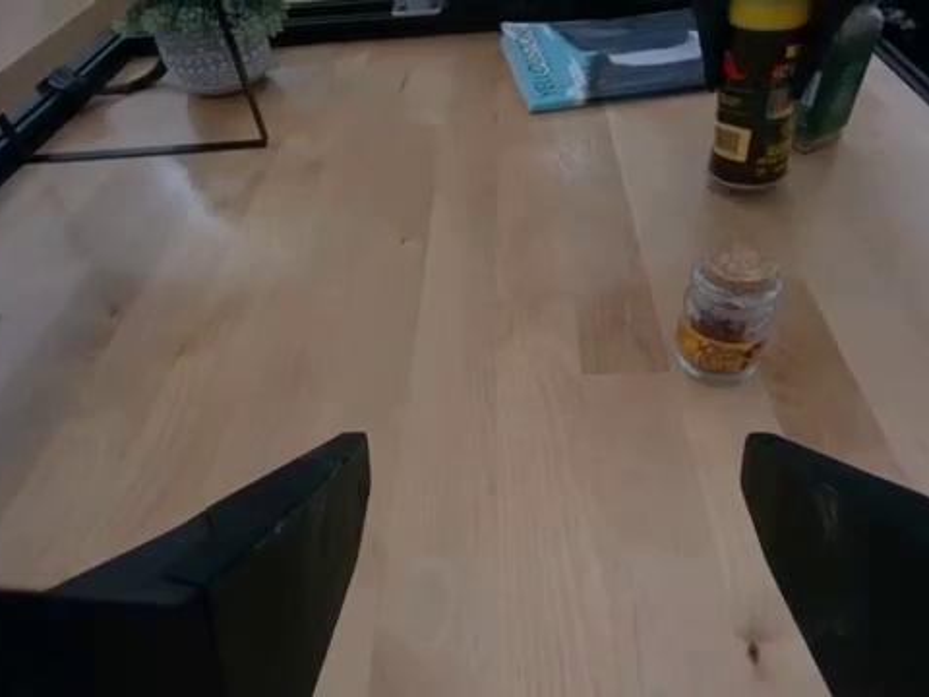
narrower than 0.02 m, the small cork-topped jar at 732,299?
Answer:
No
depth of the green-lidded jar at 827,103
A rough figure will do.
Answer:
0.42 m
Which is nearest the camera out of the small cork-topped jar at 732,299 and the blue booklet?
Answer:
The small cork-topped jar
